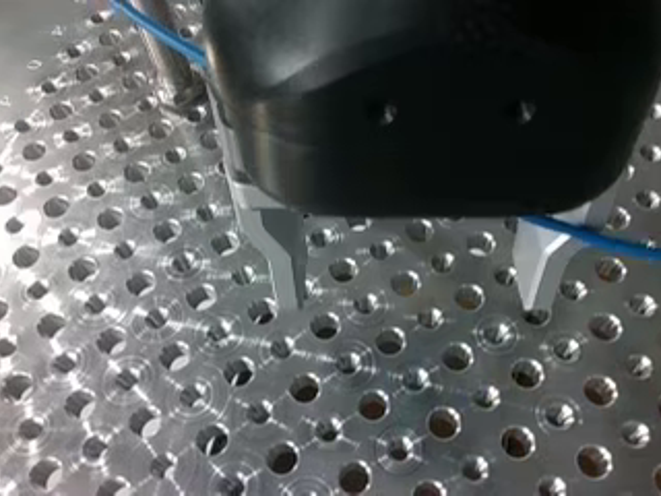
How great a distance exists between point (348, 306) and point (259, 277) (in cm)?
3.0

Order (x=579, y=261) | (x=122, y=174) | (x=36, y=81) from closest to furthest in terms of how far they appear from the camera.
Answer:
(x=579, y=261) < (x=122, y=174) < (x=36, y=81)

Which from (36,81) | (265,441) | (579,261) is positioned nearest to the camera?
(265,441)

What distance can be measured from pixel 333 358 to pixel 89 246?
9.0cm

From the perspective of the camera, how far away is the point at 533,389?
17.3 cm

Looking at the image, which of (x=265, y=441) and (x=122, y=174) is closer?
(x=265, y=441)

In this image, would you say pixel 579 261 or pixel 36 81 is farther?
pixel 36 81

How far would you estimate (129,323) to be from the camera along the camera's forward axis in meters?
0.194

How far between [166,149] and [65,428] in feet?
0.329

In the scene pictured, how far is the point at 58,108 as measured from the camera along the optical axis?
0.244m

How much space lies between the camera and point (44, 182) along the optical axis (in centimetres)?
22.6

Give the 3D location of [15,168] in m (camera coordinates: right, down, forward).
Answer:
(-0.111, -0.028, 0.230)

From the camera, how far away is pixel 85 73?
254 millimetres

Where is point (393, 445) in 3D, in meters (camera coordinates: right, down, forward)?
(0.017, 0.054, 0.170)

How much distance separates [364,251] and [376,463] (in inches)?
2.62

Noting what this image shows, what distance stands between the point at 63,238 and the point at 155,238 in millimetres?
31

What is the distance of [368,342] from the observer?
0.606ft

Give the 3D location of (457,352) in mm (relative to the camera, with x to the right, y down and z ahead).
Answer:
(38, 31, 184)

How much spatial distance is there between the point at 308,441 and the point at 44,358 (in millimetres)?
83

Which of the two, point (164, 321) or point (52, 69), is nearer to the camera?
point (164, 321)

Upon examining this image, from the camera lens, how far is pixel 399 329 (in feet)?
0.610

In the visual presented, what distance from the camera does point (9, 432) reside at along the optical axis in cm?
18.0

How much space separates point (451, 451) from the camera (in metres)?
0.166
